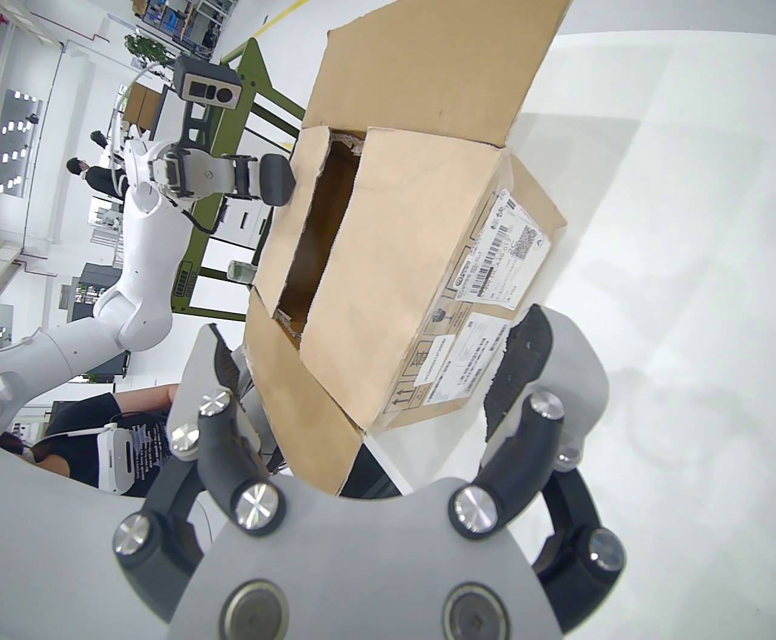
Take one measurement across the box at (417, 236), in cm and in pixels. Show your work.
Real size: about 29.2 cm
Edges: (291, 199), (535, 272)
Size in the image = sqrt((535 - 291)^2 + (272 - 199)^2) = 255 px
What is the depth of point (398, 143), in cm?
23.6
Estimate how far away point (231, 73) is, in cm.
31.2
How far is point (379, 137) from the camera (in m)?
0.252
